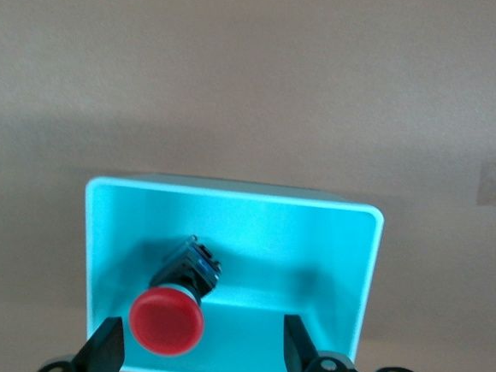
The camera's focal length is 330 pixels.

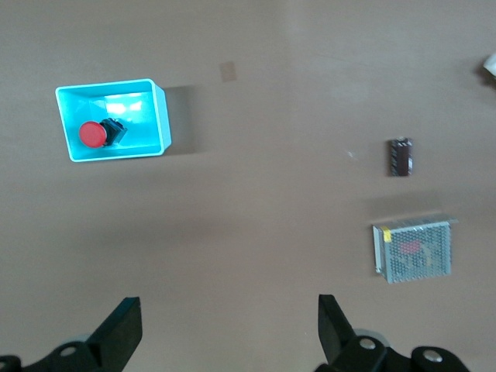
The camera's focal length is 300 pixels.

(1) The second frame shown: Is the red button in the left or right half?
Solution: Left.
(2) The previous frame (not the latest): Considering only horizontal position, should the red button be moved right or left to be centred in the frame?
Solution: Right.
